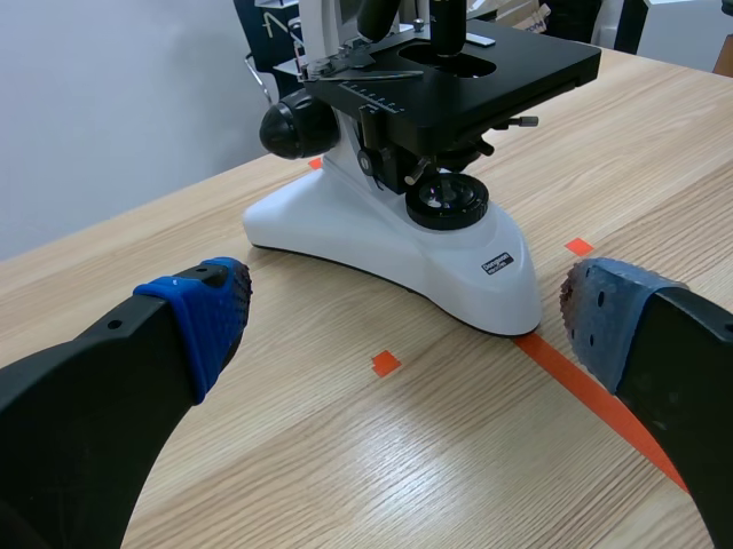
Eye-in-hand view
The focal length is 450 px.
(1) Please tell me the depth of the spot at (388, 428) as seen from the camera. Report lengths in centimetres.
Solution: 31.3 centimeters
(2) Say whether the spot at (44, 432) is located less than 10 centimeters from the camera that shot this. (yes/no)
Solution: yes
(3) Give me the range from the camera to the spot at (151, 373). Report lengths in centimetres.
Solution: 8.7 centimeters
(4) Please identify which of the spot at (143, 80) and the spot at (113, 230) is nearest the camera.
Solution: the spot at (113, 230)
(5) camera distance: the spot at (5, 315) less than the spot at (132, 376)? (yes/no)
Solution: no
